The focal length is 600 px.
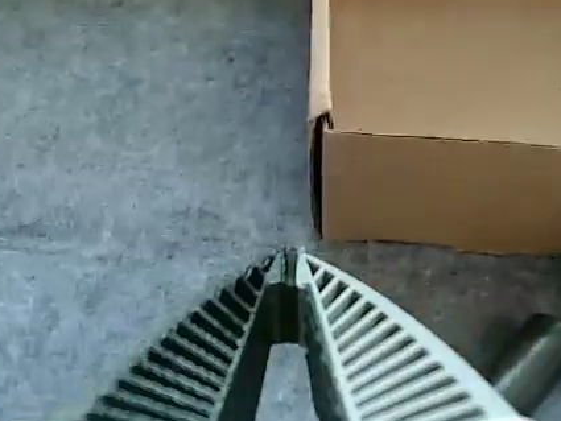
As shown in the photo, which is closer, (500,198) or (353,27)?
(500,198)

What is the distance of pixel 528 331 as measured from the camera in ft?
0.623

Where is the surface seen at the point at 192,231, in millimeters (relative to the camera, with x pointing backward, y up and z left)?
(-215, -7, 31)

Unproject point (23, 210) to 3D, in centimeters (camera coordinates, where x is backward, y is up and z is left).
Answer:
(-22.1, 0.0, 9.2)

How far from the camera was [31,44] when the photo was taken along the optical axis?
263 millimetres

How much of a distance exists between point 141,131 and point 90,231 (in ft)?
0.155

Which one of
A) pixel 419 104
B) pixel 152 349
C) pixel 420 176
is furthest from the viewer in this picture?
pixel 419 104

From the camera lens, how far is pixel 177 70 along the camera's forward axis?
258 millimetres

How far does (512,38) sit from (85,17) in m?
0.195

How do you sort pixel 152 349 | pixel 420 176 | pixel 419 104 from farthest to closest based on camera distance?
pixel 419 104 → pixel 420 176 → pixel 152 349

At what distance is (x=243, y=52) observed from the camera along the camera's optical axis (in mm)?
269

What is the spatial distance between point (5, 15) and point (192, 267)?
157 mm

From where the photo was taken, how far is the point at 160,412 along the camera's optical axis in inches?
3.45

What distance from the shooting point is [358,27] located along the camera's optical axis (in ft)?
0.883

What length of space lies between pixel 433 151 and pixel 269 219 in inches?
3.08

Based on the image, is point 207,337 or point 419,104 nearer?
point 207,337

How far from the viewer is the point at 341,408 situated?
0.088 m

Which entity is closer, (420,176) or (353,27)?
(420,176)

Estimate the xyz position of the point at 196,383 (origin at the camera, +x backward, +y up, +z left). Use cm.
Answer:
(-9.3, -2.6, 1.3)

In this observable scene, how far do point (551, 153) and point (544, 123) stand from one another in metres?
0.091

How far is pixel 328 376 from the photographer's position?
0.317 ft

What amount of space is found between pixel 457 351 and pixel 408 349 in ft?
0.343

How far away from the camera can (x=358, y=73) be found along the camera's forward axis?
0.833 ft
